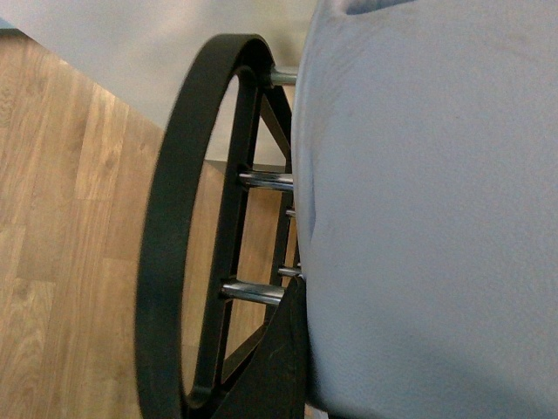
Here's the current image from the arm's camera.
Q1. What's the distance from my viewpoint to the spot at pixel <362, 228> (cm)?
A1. approx. 6.9 centimetres

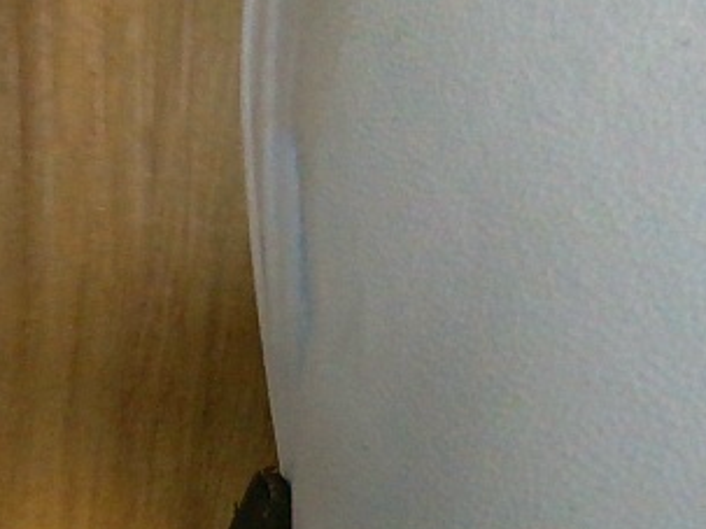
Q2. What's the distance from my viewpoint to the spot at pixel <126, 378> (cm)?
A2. approx. 16.1 centimetres

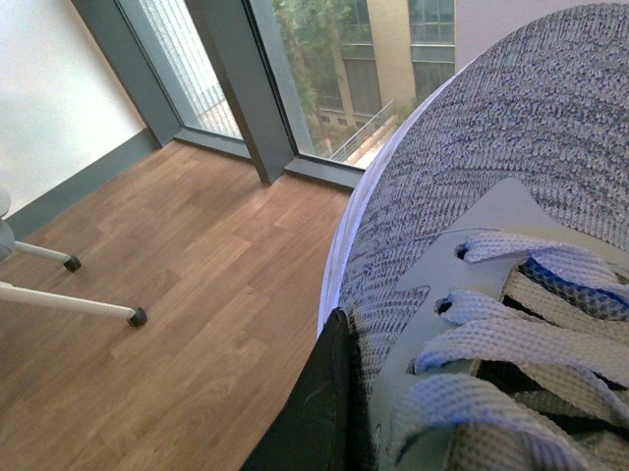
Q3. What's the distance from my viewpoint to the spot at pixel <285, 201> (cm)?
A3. approx. 131.1 centimetres

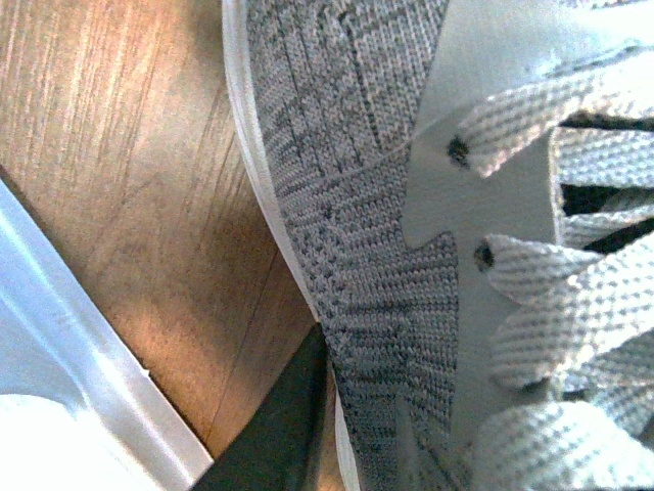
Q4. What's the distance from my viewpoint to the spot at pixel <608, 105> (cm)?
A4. approx. 5.2 centimetres

